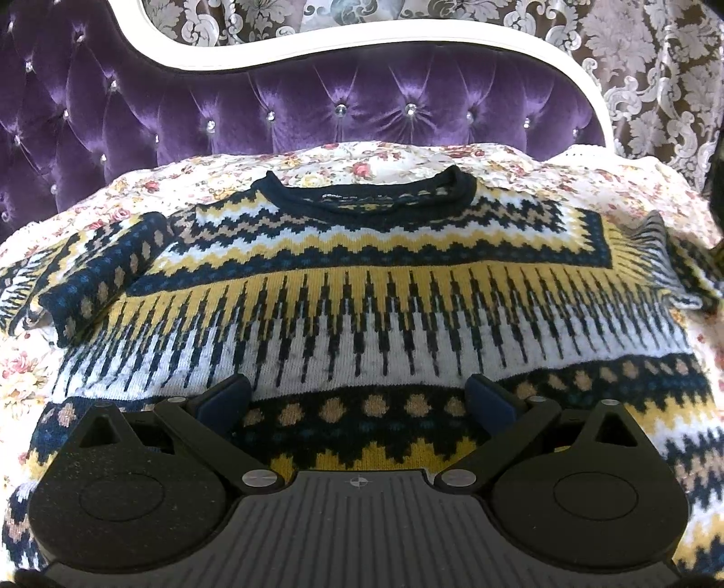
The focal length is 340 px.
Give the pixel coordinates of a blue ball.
This photo doesn't show any blue ball.

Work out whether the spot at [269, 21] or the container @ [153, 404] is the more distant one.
I don't see the container anywhere in the frame.

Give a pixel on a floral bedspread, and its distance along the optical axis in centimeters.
[407, 158], 34.4 cm

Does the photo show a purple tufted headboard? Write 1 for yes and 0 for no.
1

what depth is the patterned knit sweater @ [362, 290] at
17.8 cm or so.

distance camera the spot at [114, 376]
Roughly 13.1 cm.

